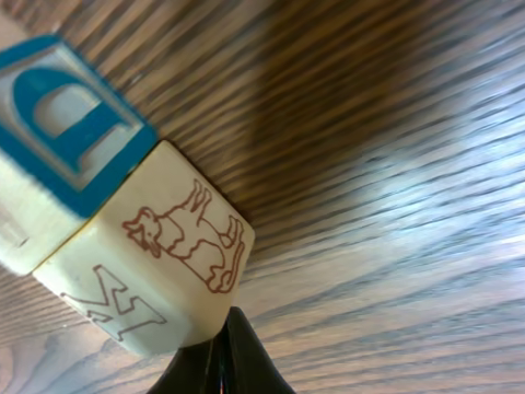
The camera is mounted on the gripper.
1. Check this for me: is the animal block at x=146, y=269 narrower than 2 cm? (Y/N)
N
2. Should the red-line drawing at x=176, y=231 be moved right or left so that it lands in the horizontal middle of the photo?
right
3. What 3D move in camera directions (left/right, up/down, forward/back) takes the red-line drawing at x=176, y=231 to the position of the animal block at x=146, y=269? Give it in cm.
left 0.5 cm; down 0.6 cm; back 0.7 cm
